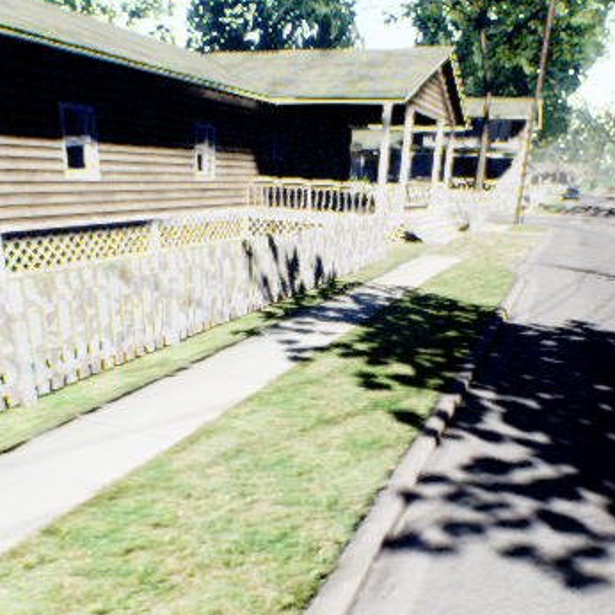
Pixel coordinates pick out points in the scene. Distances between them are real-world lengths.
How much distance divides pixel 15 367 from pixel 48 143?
28.6 feet

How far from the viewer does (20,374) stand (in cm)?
594

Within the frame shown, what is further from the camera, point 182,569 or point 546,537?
point 546,537

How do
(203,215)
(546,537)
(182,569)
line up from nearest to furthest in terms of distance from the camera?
(182,569), (546,537), (203,215)

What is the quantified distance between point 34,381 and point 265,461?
2871 mm

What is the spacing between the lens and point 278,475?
179 inches

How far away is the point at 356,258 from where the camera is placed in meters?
14.9

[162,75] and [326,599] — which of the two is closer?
[326,599]

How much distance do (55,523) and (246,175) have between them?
1784cm

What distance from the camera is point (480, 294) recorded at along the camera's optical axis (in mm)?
12310

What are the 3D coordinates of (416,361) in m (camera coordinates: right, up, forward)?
(1.49, -0.77, 7.59)

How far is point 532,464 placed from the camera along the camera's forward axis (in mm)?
5065

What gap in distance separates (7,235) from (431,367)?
9.56 metres

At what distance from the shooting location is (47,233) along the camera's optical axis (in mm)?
13323

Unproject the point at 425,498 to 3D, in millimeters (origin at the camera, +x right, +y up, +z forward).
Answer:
(975, -1583, 4459)

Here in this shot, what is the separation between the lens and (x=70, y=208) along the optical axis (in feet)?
45.1

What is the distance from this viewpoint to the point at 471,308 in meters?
10.9

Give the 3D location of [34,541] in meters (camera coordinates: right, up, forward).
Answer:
(-1.79, -1.55, 3.62)

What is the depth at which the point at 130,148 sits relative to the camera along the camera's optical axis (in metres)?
15.4

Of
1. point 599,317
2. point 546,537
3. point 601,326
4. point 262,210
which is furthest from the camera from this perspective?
point 262,210

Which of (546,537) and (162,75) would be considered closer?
(546,537)

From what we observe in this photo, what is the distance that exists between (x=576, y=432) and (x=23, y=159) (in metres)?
11.8

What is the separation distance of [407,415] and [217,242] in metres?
14.6
